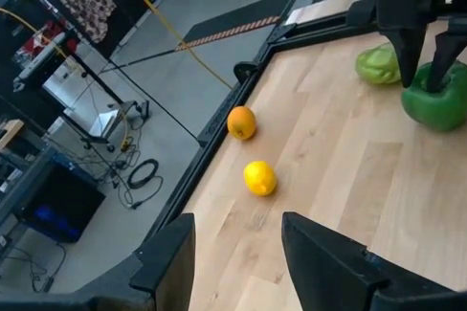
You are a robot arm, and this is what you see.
Which way, right or left in the camera's view, would the matt yellow lemon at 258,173 move if kicked on the side turned toward the green pepper at 439,109?
Answer: Left
If you swept your eyes down from the top edge of the picture, which of the green pepper at 439,109 or the matt yellow lemon would you come to first?
Answer: The green pepper
Turn this picture through a full turn: is the green pepper at 439,109 then on the right or left of it?
Answer: Right
Annotating this image, I draw a line starting at the matt yellow lemon and ending at the gripper. Does it head left or right?
Answer: Left
